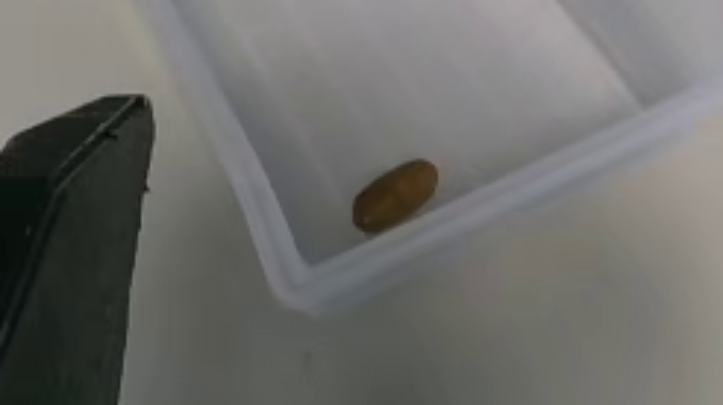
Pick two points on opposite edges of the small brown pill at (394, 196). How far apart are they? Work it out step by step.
Physical size ≈ 2.0 cm
Edge pixels: (353, 224), (437, 168)
Size in the image = √((437 - 353)² + (224 - 168)²) = 101 px
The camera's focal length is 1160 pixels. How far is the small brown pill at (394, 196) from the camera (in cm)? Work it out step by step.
Depth = focal length · physical size / size in the image = 1160 · 2.0 / 101 = 23.0 cm
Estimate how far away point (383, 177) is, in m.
0.236
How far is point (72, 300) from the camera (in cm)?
9.7
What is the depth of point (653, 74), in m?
0.255
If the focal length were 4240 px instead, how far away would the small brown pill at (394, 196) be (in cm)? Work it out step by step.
Depth = focal length · physical size / size in the image = 4240 · 2.0 / 101 = 84.0 cm
